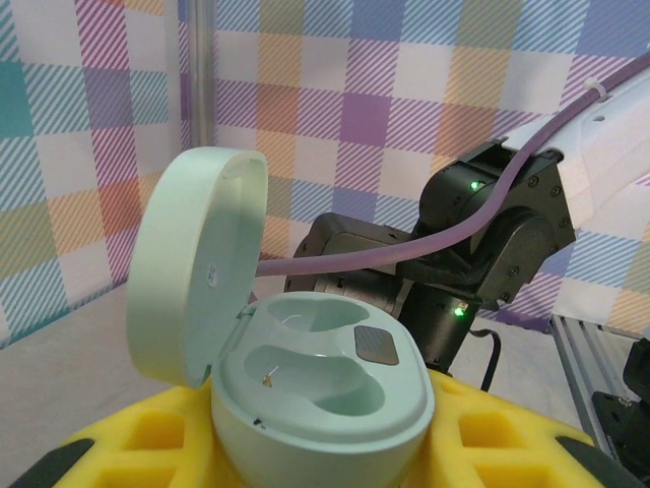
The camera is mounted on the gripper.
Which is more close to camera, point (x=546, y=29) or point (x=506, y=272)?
point (x=506, y=272)

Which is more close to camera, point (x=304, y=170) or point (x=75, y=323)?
point (x=75, y=323)

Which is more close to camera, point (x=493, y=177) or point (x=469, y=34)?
point (x=493, y=177)

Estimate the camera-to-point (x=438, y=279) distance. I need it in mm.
227

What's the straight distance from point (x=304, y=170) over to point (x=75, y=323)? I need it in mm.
476

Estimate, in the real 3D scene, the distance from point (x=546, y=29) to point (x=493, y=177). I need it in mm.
516

